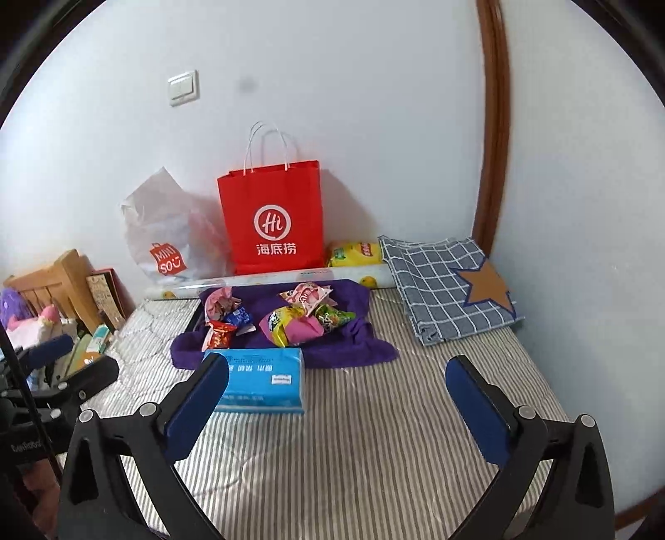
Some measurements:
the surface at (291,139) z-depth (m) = 0.537
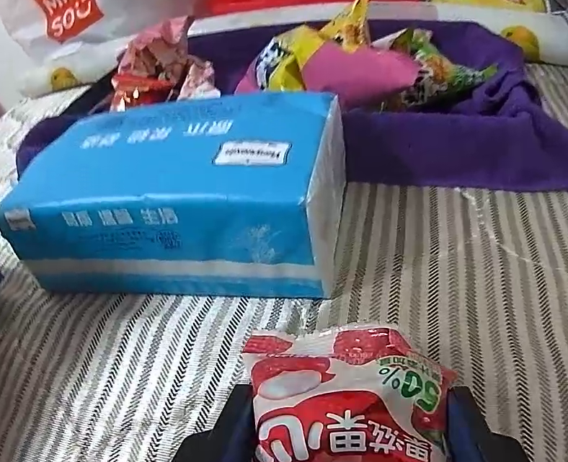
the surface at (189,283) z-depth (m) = 0.186
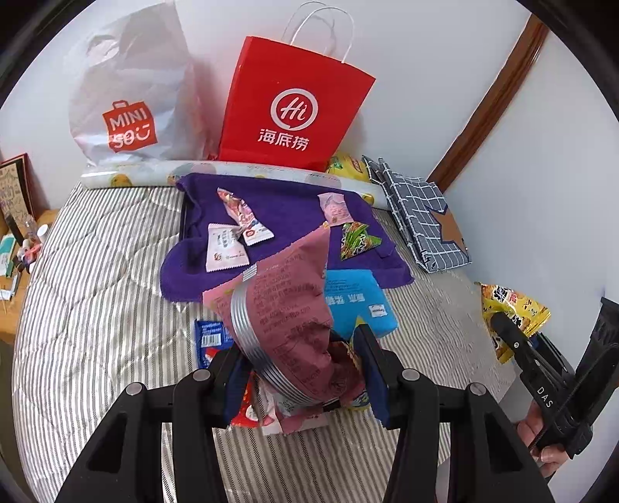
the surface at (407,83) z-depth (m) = 0.415
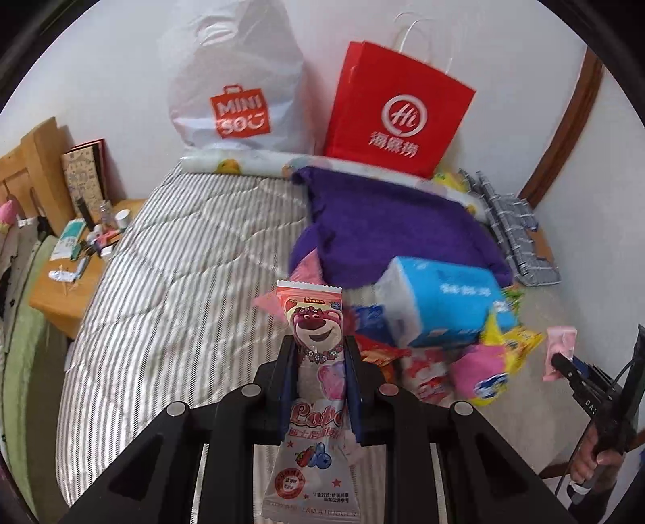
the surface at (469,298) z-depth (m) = 0.222
